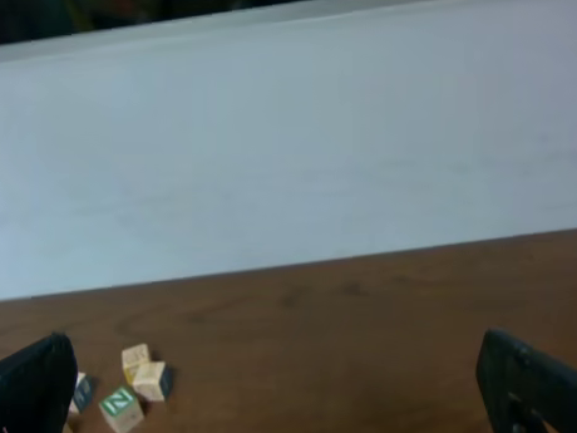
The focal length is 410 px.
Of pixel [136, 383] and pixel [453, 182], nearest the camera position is pixel [136, 383].
